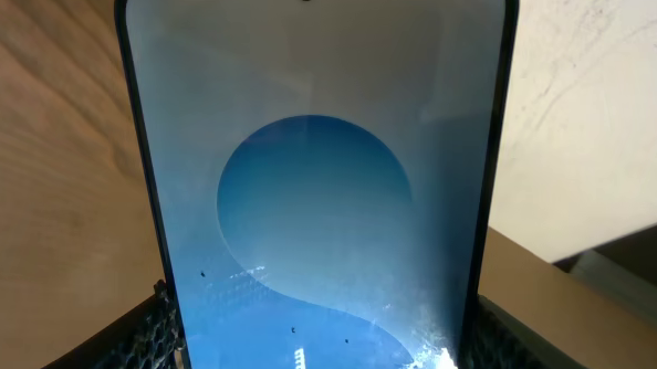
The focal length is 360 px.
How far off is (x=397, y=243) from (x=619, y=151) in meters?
0.503

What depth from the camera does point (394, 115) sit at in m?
0.070

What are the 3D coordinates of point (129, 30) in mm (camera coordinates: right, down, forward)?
(-38, -29, 68)

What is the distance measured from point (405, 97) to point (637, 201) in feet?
1.951

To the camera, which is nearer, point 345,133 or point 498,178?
point 345,133

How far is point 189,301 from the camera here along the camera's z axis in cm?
8.5

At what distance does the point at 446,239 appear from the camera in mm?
78

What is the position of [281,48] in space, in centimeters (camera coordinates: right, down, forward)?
(-0.9, -2.5, 6.7)

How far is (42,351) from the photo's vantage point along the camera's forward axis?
22.9 centimetres

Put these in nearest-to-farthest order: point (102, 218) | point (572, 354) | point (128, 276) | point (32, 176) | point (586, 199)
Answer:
point (32, 176)
point (102, 218)
point (128, 276)
point (586, 199)
point (572, 354)

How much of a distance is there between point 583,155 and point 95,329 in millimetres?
587

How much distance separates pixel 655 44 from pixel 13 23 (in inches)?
17.47

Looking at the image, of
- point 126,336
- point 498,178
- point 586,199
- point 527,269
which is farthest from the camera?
point 527,269

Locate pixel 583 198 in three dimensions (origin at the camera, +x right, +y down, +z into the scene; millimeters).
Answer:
(407, 22, 574)

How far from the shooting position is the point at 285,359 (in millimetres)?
88

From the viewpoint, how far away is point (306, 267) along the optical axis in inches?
3.20

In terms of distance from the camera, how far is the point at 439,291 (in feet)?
0.267

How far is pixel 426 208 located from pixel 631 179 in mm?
543

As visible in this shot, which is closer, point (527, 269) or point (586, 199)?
point (586, 199)

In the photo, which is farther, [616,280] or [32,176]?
[616,280]

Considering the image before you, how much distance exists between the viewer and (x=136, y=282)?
26.4cm

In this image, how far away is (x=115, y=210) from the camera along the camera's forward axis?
210 mm
